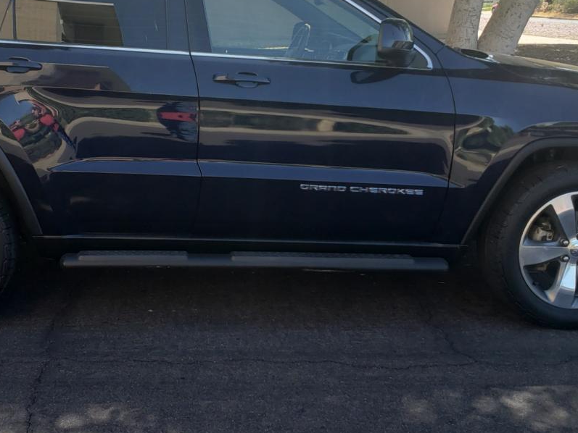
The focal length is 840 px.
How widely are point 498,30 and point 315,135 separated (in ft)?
24.7

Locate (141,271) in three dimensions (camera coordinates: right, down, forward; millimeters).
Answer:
(-933, 353, 5309)

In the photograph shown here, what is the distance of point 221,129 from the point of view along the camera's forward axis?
13.6 feet

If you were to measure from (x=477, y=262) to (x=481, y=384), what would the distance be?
4.30 ft

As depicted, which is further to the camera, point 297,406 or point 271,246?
point 271,246

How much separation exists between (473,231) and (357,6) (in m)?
1.32

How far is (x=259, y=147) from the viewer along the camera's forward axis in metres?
4.18

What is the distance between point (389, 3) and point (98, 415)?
53.4 ft

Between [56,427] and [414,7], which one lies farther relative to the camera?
[414,7]

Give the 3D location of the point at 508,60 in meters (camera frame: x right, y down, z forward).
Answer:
(1.23, -0.89, 4.86)

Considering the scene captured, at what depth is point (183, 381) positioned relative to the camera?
3878 millimetres

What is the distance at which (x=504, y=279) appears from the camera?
4.57 metres

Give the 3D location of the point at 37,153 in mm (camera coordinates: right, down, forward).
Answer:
(-1237, -306, 4041)

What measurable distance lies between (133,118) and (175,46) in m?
0.43

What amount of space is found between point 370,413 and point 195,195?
133cm

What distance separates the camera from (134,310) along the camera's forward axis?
184 inches

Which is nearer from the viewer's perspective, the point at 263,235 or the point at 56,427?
the point at 56,427

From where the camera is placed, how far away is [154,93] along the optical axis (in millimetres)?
4082

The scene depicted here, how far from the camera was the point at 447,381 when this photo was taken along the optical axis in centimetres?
405

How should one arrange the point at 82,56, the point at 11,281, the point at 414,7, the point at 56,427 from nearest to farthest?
1. the point at 56,427
2. the point at 82,56
3. the point at 11,281
4. the point at 414,7

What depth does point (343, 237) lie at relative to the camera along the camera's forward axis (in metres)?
4.43

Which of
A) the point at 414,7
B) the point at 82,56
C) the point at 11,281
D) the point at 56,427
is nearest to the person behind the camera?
the point at 56,427

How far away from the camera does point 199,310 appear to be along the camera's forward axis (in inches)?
187
